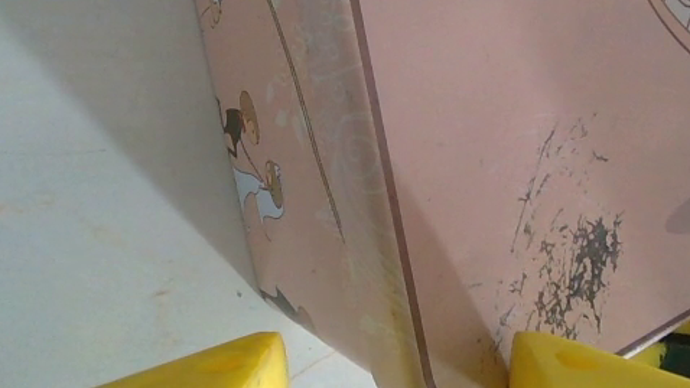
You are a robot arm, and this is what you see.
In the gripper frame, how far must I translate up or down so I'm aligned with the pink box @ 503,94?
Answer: up: 40 mm
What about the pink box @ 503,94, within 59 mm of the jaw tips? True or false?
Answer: true
